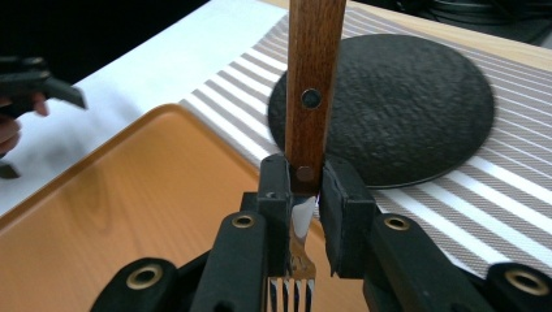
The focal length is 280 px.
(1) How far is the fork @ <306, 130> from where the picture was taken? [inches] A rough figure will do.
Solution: ~3 in.
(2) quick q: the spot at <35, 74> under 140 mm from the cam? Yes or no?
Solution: No.
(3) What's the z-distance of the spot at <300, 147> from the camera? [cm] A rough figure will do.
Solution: ~9 cm.
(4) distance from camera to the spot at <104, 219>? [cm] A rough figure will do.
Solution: ~29 cm.
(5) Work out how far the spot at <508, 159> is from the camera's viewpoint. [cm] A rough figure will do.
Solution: ~23 cm.
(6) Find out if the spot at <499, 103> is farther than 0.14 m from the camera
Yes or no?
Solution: Yes.
